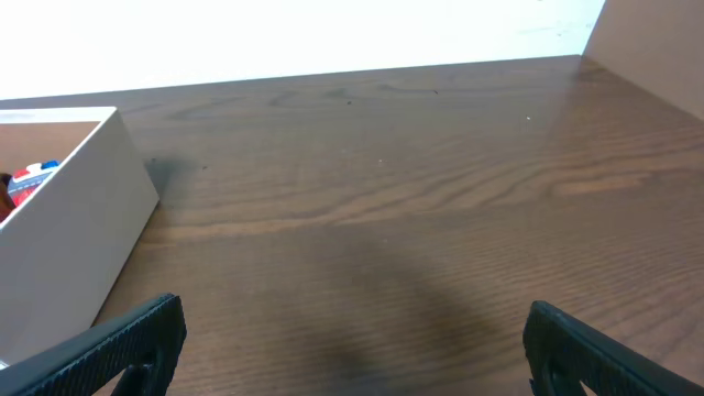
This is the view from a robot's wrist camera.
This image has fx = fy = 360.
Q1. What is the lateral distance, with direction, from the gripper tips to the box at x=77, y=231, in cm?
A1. Left: 18.4 cm

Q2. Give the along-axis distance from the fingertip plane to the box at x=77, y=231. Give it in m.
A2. About 0.134 m

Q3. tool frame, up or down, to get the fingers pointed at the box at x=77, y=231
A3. Down

